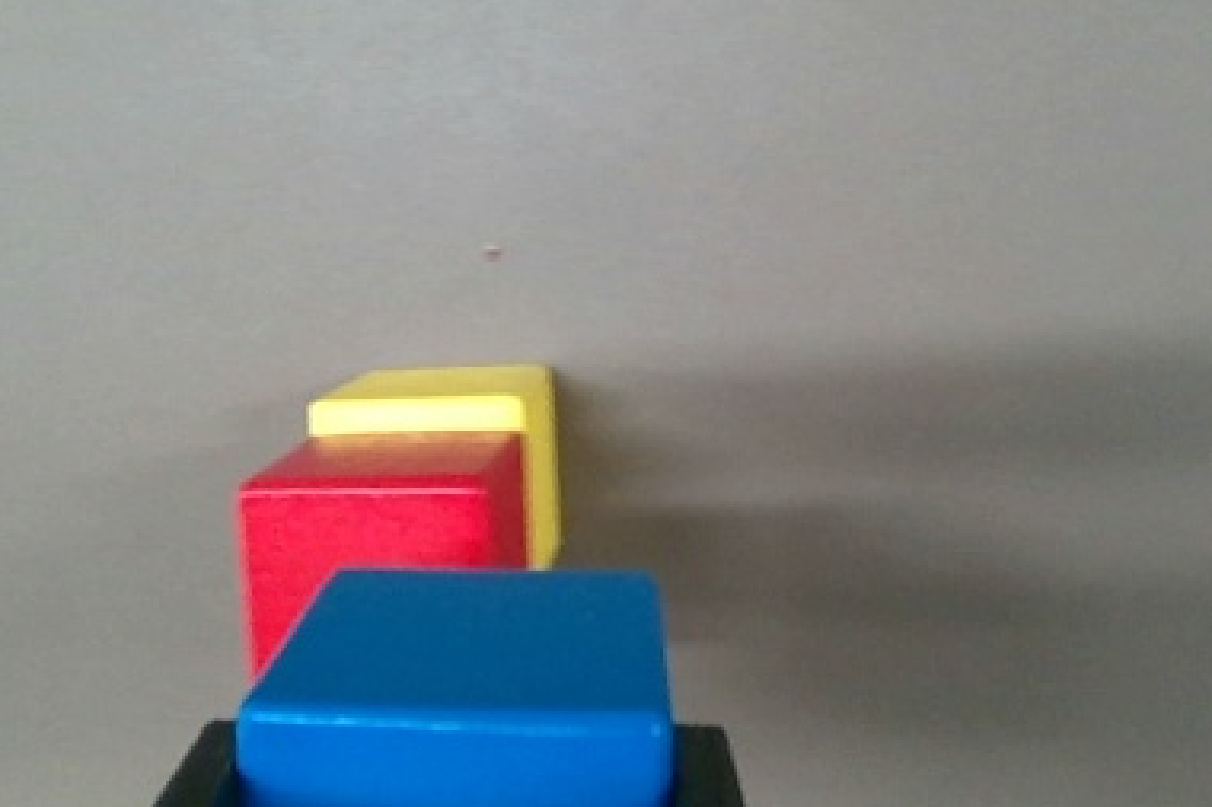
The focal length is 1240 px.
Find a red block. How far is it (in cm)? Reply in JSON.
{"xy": [349, 502], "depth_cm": 22.9}
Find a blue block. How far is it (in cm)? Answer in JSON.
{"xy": [457, 732], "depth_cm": 13.8}
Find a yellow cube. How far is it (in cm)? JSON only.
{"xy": [387, 403], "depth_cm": 28.1}
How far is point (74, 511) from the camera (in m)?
0.34
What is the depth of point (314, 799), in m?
0.14
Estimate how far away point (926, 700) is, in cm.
32.1
